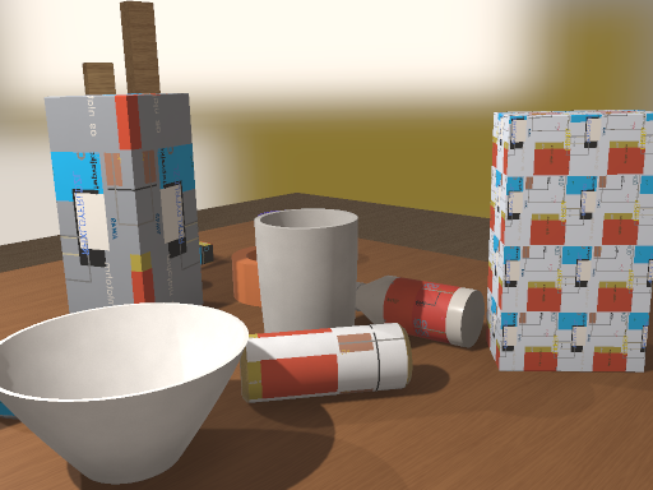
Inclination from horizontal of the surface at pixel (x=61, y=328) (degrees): 66
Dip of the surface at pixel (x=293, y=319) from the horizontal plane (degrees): 86
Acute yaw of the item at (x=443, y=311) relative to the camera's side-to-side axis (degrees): 36
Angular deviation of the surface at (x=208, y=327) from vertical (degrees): 27
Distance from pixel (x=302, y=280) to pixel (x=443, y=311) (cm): 14.3
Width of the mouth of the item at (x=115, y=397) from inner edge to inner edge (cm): 16.1
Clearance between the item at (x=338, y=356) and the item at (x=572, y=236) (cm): 8.7
